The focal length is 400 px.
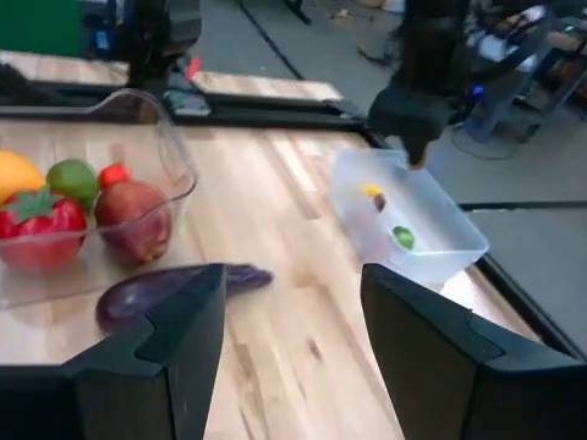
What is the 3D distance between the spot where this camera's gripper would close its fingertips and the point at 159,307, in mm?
44

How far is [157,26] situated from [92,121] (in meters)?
0.154

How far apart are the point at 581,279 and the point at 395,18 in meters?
4.164

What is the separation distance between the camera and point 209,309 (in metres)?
0.080

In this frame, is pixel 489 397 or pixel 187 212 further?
pixel 187 212

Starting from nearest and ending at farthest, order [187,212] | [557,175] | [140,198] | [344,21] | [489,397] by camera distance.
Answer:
[489,397], [140,198], [187,212], [557,175], [344,21]

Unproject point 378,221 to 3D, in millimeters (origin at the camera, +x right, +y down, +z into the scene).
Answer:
(91, 2, 437)

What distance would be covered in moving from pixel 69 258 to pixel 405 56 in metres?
0.339

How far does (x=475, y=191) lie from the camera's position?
2.561 metres

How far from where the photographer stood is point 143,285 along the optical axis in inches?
12.36

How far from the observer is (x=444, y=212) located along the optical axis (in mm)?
515

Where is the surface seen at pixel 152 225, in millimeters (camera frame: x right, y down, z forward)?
(-117, 5, 322)

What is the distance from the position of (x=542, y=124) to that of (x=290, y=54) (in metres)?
2.403

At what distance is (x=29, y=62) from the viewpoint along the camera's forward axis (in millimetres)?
571

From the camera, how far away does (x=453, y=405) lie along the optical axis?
0.071 m

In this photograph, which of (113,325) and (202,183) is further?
(202,183)

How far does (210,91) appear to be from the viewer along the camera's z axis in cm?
66.4

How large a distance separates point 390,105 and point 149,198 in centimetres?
22.3

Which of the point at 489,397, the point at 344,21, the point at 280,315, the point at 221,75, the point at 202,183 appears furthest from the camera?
the point at 344,21

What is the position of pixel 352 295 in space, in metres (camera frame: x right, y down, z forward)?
(0.062, 0.080, 0.429)

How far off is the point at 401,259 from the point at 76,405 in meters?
0.402

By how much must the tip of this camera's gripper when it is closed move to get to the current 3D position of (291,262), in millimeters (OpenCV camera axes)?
(-5, 28, 326)

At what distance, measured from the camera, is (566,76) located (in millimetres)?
3235

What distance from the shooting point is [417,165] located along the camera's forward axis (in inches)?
17.85

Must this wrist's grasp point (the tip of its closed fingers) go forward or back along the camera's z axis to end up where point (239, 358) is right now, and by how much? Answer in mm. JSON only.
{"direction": "forward", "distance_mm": 224}

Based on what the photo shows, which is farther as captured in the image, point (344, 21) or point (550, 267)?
point (344, 21)

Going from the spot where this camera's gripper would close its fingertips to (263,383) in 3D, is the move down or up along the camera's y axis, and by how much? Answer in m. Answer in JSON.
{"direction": "down", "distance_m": 0.116}
